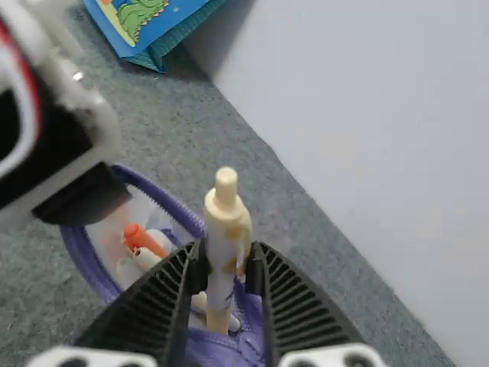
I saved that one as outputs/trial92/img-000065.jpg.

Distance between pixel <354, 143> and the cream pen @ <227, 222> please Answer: 39.9 cm.
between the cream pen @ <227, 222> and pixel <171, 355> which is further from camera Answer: The cream pen @ <227, 222>.
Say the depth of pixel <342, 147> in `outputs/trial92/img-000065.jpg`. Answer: 48.0 cm.
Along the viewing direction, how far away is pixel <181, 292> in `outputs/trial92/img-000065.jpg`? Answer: 9.6 cm.
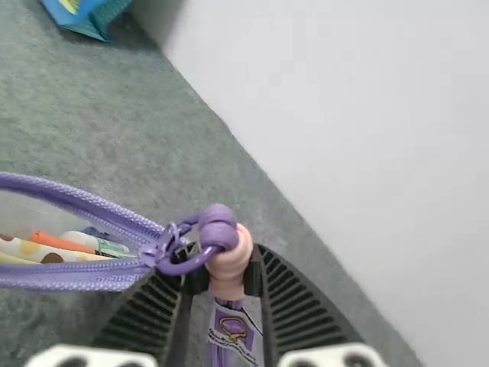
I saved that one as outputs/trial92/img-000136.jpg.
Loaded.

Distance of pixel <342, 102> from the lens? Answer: 45.2 cm.
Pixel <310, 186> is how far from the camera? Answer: 51.2 cm.
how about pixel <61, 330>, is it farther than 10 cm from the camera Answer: Yep.
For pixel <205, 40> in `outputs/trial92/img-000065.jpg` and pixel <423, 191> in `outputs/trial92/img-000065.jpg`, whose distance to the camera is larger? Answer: Pixel <205, 40> in `outputs/trial92/img-000065.jpg`.
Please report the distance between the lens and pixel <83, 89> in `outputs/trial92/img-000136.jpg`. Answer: 44.1 cm.
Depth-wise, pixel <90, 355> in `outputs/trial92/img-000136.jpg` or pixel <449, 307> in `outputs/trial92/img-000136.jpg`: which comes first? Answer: Pixel <90, 355> in `outputs/trial92/img-000136.jpg`.
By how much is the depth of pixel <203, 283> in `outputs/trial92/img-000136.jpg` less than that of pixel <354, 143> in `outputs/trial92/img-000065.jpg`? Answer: 35.3 cm.
